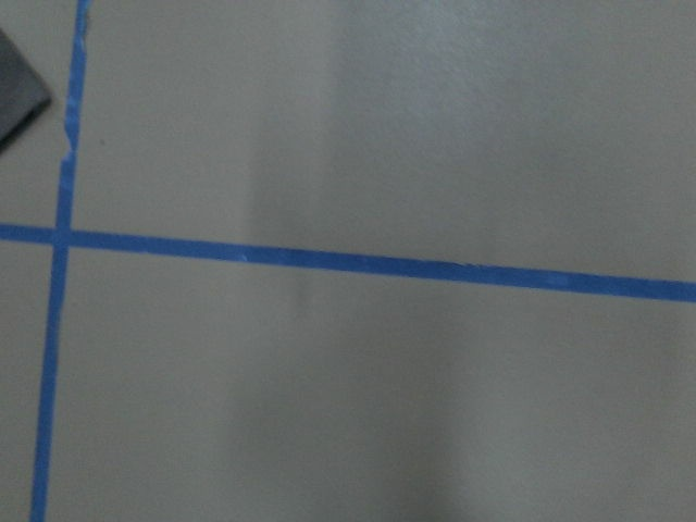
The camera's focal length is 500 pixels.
Input: Determine whether the spot at pixel column 596, row 342 is positioned at a distance of less than 36 cm from the camera.
Options: Yes | No
Output: Yes
Input: Determine whether the spot at pixel column 310, row 81 is positioned at a distance of less than 20 cm from the camera.
Options: Yes | No
Output: No
Input: Determine whether the spot at pixel column 456, row 109 is positioned at a distance of less than 18 cm from the camera.
Options: Yes | No
Output: No
Input: Determine whether the spot at pixel column 34, row 137 is positioned at a distance of less than 20 cm from the camera.
Options: Yes | No
Output: No
